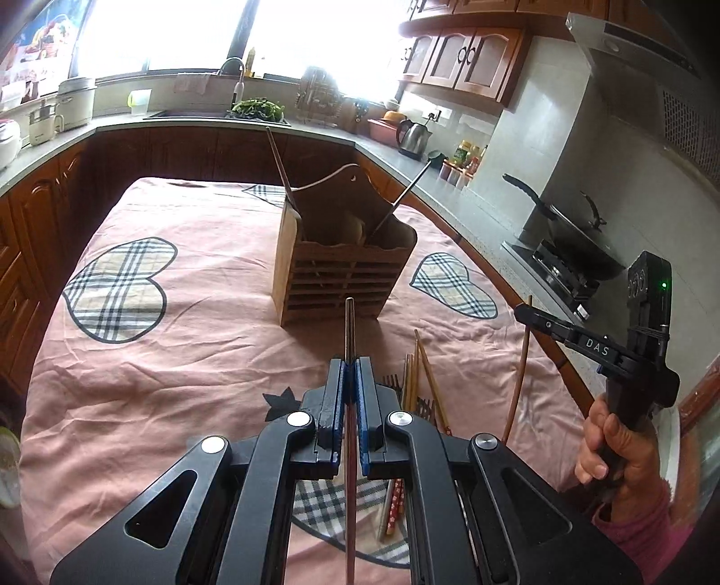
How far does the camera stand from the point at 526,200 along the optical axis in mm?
807

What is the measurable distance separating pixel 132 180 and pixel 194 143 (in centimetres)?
39.6

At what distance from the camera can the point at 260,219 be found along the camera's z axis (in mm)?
504

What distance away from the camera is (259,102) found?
1.25m

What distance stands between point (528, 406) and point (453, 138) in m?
1.57

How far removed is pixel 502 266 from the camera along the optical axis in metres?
0.60

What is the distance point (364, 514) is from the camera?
7.38 inches

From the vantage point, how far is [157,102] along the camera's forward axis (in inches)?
45.25

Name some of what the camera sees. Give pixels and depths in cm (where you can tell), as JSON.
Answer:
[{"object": "wok", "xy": [576, 243], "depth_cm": 57.6}, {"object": "kettle", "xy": [414, 137], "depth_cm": 142.1}, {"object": "dark reddish chopstick", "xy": [350, 324]}, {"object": "wooden utensil holder", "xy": [342, 266], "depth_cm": 30.2}]

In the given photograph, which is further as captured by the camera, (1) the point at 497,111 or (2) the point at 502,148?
(1) the point at 497,111

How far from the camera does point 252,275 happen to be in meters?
0.38

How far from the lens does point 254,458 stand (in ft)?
0.18

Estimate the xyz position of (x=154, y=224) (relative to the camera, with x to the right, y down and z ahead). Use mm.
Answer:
(-339, -125, 393)

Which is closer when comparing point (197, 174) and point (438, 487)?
point (438, 487)

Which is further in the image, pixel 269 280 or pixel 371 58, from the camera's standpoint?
pixel 371 58

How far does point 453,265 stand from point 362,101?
4.979ft

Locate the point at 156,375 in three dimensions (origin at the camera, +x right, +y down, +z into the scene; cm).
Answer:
(-18.4, 7.8, 21.6)

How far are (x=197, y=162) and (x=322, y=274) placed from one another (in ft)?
4.19
